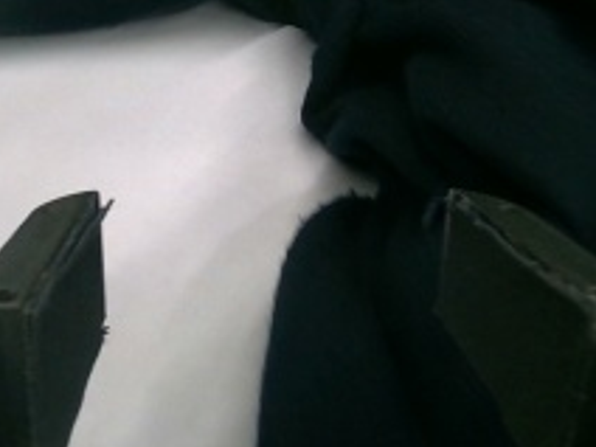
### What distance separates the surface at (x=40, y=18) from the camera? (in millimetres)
That's 204 mm.

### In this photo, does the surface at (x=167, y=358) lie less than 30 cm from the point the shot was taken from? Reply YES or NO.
YES

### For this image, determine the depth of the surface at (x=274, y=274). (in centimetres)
Roughly 18.1 cm.

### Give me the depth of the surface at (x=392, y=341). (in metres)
Maybe 0.171 m.

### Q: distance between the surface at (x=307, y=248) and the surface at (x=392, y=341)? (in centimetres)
3.5 cm or so.

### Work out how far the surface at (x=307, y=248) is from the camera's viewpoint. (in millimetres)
Depth: 183 mm.

